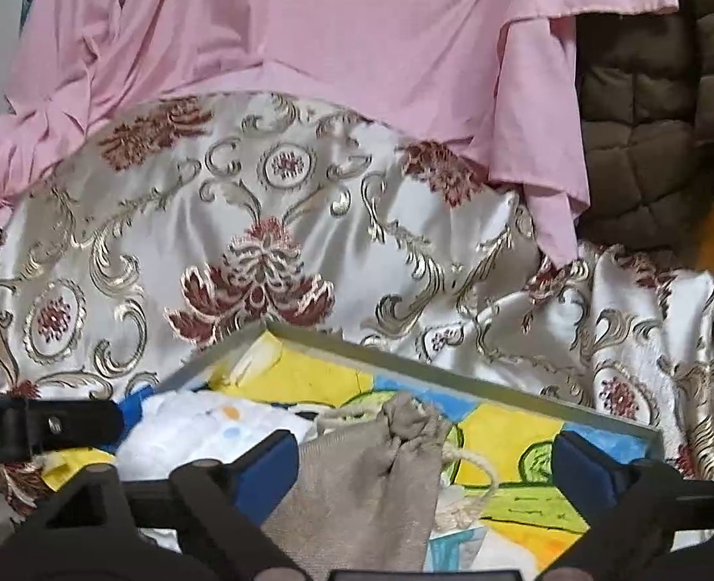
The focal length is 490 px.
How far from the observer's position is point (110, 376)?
39.4 cm

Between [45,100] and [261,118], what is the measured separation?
0.52m

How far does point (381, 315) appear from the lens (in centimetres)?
46.0

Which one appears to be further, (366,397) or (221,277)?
(221,277)

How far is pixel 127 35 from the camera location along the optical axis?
2.526 feet

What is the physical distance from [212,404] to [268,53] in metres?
0.70

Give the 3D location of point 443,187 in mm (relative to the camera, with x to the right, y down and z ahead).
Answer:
(92, -112, 522)

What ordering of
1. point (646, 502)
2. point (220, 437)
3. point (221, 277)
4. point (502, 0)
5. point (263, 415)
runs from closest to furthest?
1. point (646, 502)
2. point (220, 437)
3. point (263, 415)
4. point (221, 277)
5. point (502, 0)

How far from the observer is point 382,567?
0.583ft

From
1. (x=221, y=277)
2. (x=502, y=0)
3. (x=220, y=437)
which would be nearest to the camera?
(x=220, y=437)

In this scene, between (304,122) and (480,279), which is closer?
(480,279)

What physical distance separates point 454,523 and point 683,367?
0.26 m

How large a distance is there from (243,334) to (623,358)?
0.33 m

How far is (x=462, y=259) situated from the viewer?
48.3cm

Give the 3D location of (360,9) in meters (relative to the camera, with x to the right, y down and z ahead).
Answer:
(-0.008, -0.505, 0.784)

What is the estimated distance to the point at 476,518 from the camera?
22.7 cm

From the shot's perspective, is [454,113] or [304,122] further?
[454,113]

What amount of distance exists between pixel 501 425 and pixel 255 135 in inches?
16.40

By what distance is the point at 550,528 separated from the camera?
255 mm

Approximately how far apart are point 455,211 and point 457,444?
0.877ft

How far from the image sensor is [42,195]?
19.42 inches

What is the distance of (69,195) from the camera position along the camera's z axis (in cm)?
48.0

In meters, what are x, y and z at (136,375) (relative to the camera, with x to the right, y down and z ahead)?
(-0.200, 0.072, 0.407)
